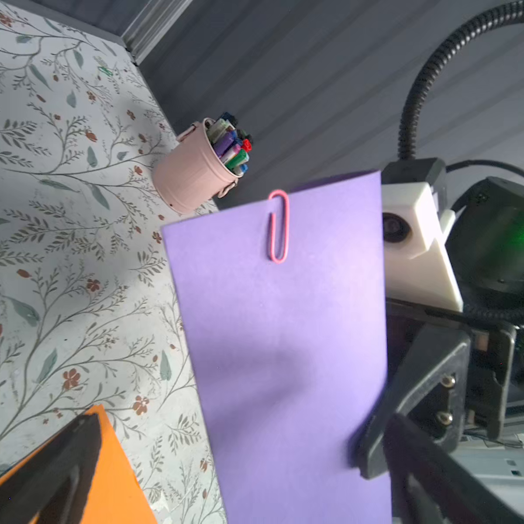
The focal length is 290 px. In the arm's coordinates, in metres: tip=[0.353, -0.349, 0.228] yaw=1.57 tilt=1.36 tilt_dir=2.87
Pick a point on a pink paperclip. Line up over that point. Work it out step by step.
Pink paperclip: pixel (278, 226)
Spot straight below the gripper: (221, 432)
Error right in the image ≈ -0.026 m (as if seen from straight overhead; perspective puts the point's pixel right of the landing spot)
Error up in the image ≈ 0.041 m
Image right, in the arm's axes = (cos(yaw), sin(yaw)) = (cos(1.57), sin(1.57)) = (0.001, 1.000)
Image up, in the arm's axes = (-sin(yaw), cos(yaw)) = (-1.000, 0.001)
Move = error right * image right + error up * image up = -0.026 * (0.001, 1.000) + 0.041 * (-1.000, 0.001) = (-0.041, -0.026) m
New position = tip + move = (0.353, -0.349) + (-0.041, -0.026) = (0.312, -0.375) m
Distance to move = sqrt((-0.041)^2 + (-0.026)^2) = 0.049 m
Already lined up (within 0.02 m)? 0.049 >= 0.02, so no
